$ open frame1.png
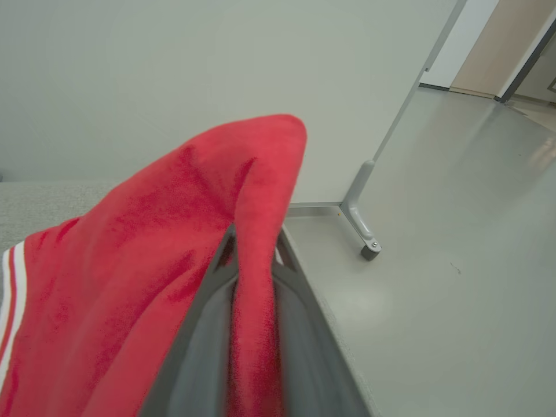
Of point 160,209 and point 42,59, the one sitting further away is point 42,59.
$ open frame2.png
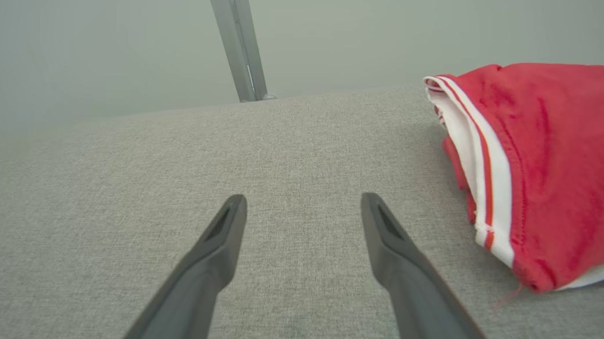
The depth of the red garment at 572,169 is 6 in.
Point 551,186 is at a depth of 6 in.
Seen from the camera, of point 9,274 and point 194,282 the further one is point 9,274.
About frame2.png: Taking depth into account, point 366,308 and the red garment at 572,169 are 5 in apart.
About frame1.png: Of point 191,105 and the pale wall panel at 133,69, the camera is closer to the pale wall panel at 133,69.
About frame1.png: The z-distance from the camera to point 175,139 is 24 in.
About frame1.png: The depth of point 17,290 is 6 in.
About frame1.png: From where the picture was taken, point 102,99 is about 20 in away.
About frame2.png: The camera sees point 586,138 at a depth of 6 in.
